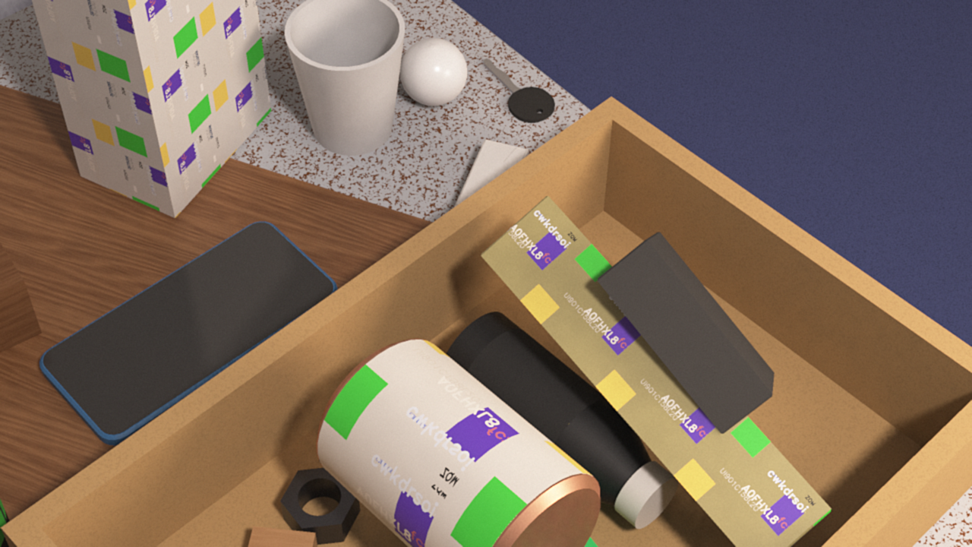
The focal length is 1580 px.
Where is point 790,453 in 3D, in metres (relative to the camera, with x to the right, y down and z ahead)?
(0.151, 0.090, 0.787)

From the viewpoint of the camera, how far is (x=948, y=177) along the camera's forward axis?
189.7cm

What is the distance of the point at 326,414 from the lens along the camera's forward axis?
26.99 inches

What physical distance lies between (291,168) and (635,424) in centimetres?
29.8

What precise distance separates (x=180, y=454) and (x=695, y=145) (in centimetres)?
129.2

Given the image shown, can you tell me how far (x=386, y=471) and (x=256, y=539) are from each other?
10.4 cm

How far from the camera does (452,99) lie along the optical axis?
93.6cm

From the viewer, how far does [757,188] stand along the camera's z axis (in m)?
1.883

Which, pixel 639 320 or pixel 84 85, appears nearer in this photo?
pixel 639 320

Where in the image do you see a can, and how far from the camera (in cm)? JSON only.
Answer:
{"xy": [449, 457], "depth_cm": 65.4}

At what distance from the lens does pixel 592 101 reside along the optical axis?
1.975m

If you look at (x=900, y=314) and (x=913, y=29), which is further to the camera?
(x=913, y=29)

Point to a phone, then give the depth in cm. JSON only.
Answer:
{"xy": [184, 330], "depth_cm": 82.6}

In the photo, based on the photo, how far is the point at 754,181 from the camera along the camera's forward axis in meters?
1.890

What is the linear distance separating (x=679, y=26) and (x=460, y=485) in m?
1.498

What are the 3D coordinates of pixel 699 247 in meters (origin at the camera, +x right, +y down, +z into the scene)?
(0.113, -0.014, 0.839)

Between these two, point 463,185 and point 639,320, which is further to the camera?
point 463,185

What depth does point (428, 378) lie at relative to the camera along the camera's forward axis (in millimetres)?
680

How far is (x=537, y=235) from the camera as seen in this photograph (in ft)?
2.416
